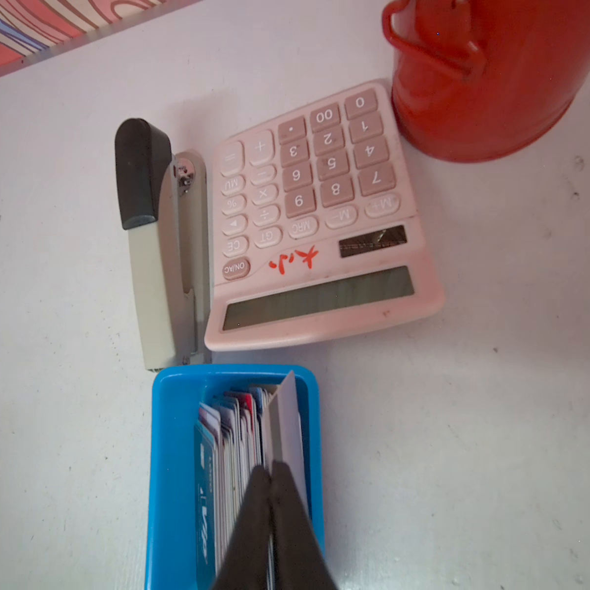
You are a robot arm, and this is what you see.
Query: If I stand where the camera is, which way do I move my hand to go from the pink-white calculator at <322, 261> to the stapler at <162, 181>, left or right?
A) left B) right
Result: A
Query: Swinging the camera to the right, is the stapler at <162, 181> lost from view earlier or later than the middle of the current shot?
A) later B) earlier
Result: B
